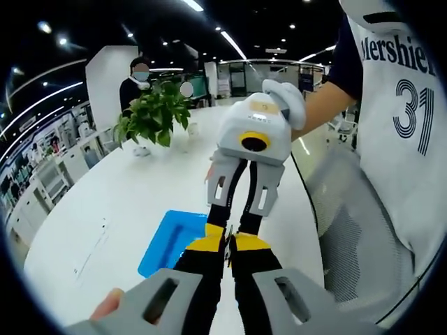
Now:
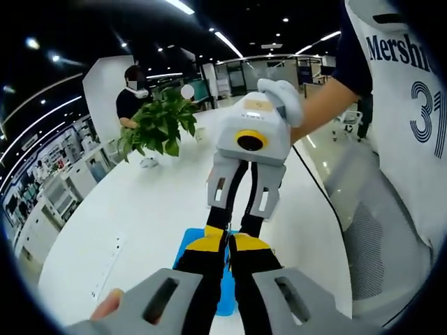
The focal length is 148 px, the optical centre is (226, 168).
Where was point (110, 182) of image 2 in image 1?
[102, 168]
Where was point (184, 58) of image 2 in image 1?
[187, 55]
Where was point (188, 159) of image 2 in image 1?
[178, 150]
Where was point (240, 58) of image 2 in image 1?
[243, 59]
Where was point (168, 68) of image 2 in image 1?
[171, 62]
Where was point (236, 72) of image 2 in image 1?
[238, 73]
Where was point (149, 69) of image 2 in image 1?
[152, 62]
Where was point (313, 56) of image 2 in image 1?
[316, 65]
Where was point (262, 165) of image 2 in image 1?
moved
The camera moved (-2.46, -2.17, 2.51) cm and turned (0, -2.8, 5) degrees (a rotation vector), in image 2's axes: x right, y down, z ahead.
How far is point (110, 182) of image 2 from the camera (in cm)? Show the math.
Match in image 1: (102, 168)
Lens distortion: too large to triangulate
Depth ~ 67.8 cm
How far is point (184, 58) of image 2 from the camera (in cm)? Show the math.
Match in image 1: (187, 55)
Lens distortion: too large to triangulate
Depth ~ 139.5 cm
